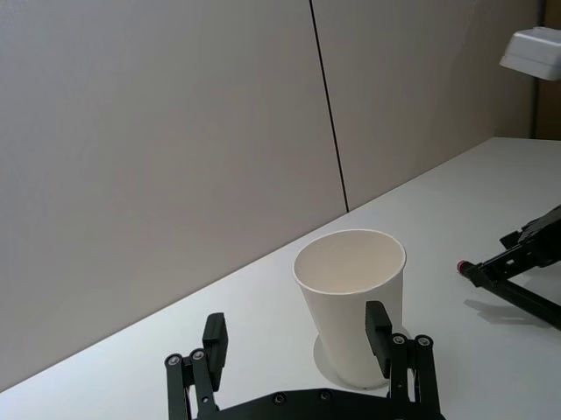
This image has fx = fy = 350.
Of pixel (488,312) and pixel (271,158), the one with the larger depth is pixel (271,158).
The distance from the camera to the cup at (346,276) is 31.4 cm.
Given pixel (351,44) and pixel (165,401), the farther one from the lens is pixel (351,44).
